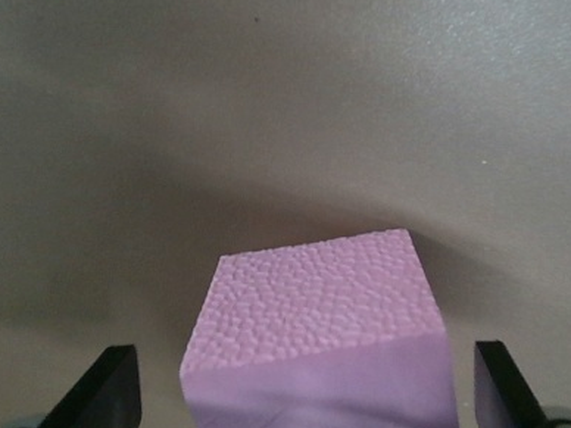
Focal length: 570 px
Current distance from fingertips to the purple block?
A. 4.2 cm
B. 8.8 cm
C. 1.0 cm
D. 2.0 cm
A. 4.2 cm
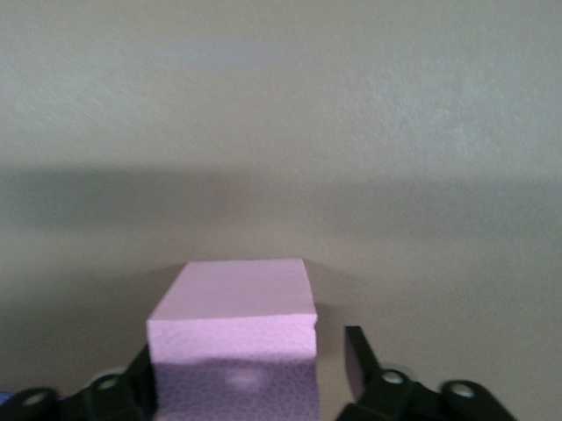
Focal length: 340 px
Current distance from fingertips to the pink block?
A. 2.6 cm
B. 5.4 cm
B. 5.4 cm
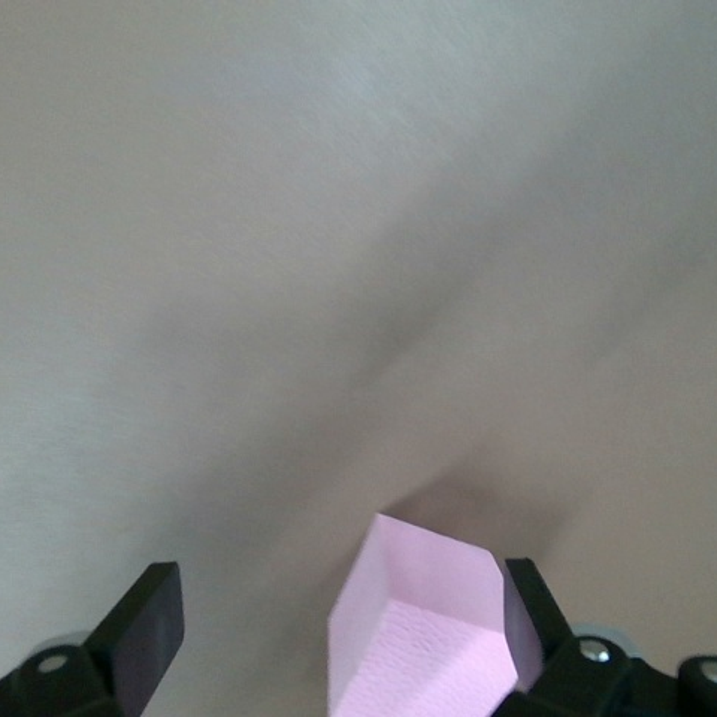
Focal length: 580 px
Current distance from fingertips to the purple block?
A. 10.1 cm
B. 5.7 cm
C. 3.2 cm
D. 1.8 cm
B. 5.7 cm
